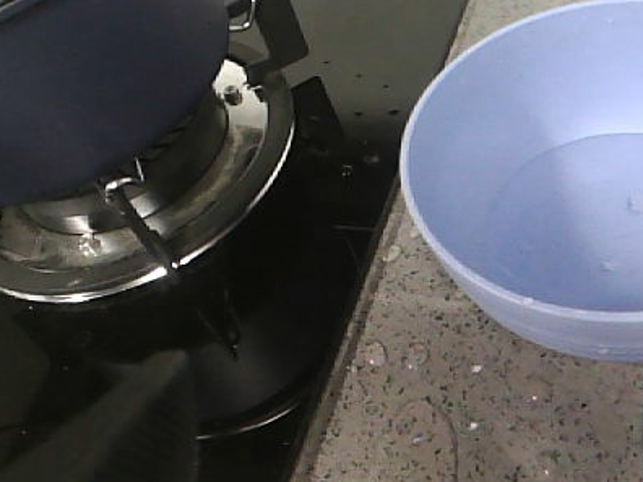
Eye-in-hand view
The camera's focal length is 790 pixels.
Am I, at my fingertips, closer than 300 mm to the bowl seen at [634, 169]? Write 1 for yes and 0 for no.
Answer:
1
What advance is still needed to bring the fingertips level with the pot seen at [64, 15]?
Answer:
181 mm
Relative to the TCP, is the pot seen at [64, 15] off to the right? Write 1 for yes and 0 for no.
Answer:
0
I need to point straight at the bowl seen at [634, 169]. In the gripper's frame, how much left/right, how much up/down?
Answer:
right by 89 mm and down by 39 mm
